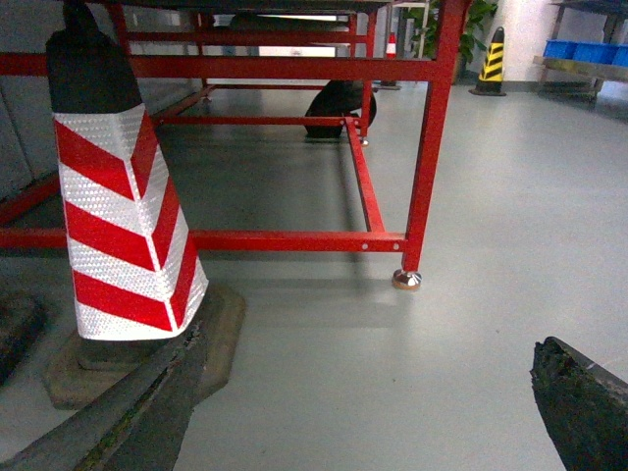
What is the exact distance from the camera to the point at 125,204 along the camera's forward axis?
644 mm

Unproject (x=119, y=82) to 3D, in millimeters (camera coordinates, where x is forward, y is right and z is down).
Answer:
(605, -313, -254)

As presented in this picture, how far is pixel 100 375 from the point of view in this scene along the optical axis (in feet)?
2.487

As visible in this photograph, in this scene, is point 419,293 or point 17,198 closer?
point 419,293

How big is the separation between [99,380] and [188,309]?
207 millimetres

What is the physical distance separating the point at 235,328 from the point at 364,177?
0.748 meters

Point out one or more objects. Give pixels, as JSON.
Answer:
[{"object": "yellow-black cone", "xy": [493, 57]}]

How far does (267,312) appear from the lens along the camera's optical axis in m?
0.983

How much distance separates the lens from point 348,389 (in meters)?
0.784

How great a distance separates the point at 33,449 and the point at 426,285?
3.540ft

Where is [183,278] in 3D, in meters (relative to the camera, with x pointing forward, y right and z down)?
(0.780, -0.274, 0.066)

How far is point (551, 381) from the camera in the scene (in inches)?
3.39

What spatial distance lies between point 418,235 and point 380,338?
0.281m

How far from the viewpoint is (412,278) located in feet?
3.495

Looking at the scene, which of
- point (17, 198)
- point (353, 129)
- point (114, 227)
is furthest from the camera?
point (353, 129)

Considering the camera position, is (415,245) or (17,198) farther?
(17,198)

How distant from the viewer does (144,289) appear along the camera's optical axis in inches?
27.84

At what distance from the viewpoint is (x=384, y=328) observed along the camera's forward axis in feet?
3.068
